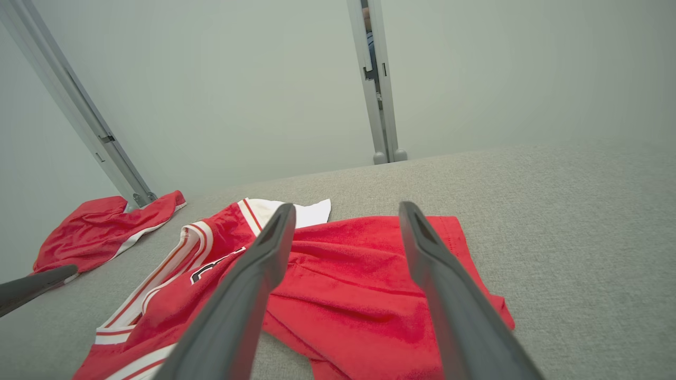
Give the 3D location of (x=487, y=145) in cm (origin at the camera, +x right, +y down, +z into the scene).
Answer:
(45.8, -13.2, 78.5)

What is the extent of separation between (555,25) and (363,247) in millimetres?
766

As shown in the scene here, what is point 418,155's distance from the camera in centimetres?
85.2

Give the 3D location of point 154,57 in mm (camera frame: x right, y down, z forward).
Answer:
(-589, -422, 816)

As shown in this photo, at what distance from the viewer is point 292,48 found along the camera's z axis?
75.4 cm

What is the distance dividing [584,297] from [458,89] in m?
0.658

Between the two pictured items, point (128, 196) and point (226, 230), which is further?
point (128, 196)

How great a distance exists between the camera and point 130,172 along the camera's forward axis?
1.055 m

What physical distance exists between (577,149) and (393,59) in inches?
19.66

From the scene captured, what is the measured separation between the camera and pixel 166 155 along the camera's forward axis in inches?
39.56

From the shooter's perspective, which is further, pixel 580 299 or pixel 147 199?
pixel 147 199

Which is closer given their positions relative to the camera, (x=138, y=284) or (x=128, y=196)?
(x=138, y=284)

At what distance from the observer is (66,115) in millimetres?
804

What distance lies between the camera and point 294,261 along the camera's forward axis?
0.249m

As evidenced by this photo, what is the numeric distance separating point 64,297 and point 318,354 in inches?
17.36

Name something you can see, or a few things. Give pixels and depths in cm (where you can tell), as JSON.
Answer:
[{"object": "red cloth", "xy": [106, 233]}, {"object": "garment", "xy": [359, 275], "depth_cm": 23.8}]

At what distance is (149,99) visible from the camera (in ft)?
2.922

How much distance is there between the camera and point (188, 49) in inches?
31.13
